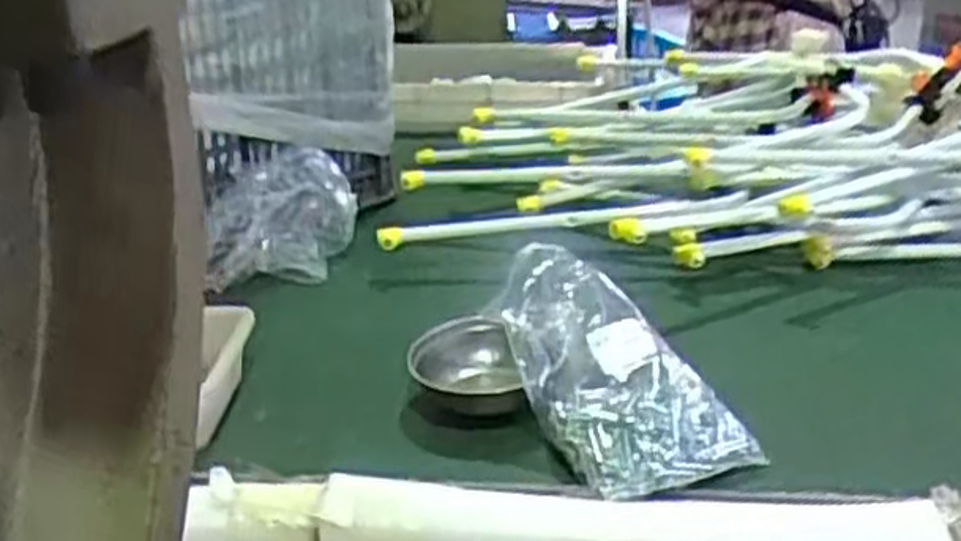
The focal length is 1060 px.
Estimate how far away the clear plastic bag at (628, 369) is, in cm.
94.3
